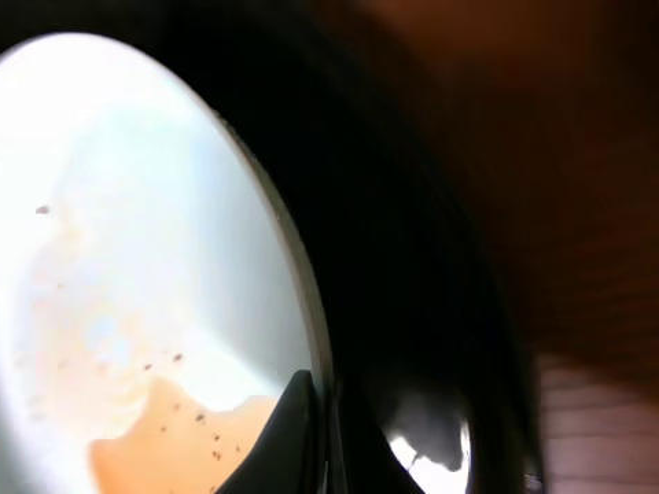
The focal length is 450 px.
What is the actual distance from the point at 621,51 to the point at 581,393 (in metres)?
0.085

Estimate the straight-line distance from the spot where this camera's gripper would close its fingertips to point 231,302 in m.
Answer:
0.055

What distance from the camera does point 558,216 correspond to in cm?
11.5

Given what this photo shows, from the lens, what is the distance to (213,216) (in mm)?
139

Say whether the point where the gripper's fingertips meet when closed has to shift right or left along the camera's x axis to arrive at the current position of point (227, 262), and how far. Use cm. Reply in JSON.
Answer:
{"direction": "left", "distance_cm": 2.9}

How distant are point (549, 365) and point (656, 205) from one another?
0.047 meters

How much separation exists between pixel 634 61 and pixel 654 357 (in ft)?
0.235

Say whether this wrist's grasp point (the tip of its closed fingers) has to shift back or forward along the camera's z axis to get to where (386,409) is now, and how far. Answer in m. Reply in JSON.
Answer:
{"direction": "forward", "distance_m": 0.037}

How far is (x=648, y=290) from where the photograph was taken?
0.109 meters

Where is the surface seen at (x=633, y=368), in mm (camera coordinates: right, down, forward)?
(74, 30, 110)

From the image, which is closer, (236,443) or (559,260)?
(559,260)

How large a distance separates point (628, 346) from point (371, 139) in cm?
8.6

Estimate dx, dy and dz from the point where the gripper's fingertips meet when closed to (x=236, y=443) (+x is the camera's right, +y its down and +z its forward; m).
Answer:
(-0.027, 0.029, 0.047)

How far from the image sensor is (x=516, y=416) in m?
0.120

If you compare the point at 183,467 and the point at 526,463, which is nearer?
the point at 526,463

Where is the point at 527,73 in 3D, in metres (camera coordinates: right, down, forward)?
(0.052, -0.045, 0.117)

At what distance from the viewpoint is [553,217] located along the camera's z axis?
11.5 cm

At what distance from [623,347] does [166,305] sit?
134 millimetres

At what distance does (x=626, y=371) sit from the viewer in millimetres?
111

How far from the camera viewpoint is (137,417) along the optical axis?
0.158 metres

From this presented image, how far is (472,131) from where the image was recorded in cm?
12.2

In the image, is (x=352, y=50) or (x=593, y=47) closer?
(x=593, y=47)

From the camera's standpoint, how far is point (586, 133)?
11.2 cm

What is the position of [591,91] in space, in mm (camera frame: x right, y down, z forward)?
(65, -39, 112)
